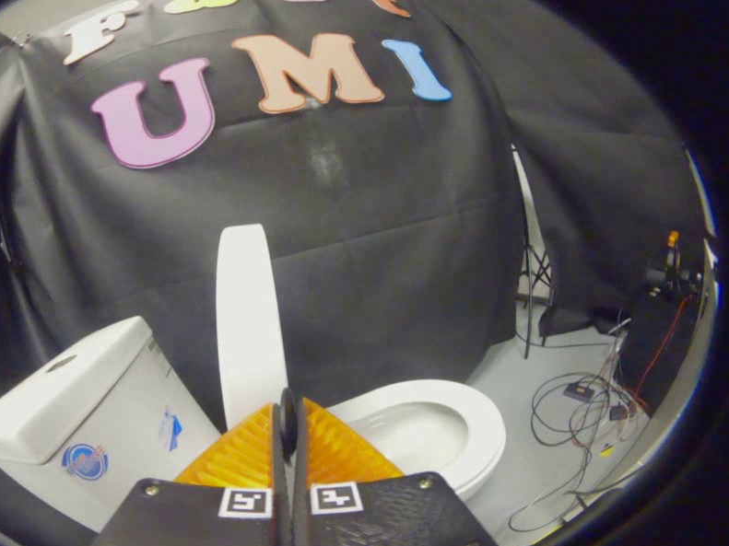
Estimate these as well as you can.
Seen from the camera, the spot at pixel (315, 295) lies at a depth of 28.5 in.
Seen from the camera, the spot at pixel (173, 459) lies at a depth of 9.4 in.
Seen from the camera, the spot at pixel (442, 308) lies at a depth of 34.5 in.
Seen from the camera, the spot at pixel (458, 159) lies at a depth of 32.9 in.
